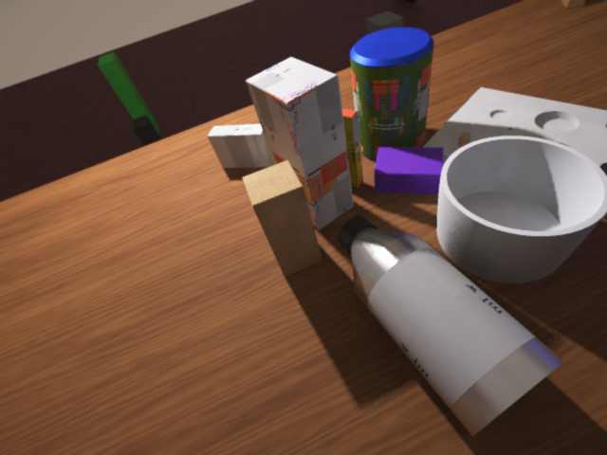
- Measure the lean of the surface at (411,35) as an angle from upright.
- 90°.
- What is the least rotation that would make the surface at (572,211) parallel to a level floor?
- 86°.
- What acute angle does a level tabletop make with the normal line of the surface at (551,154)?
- 1°.
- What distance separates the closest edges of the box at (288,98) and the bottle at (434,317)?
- 0.042 m.
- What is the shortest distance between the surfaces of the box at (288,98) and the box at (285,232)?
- 0.009 m.
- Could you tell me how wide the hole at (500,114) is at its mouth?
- 0.020 m.
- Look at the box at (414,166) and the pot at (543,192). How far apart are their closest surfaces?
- 0.014 m.
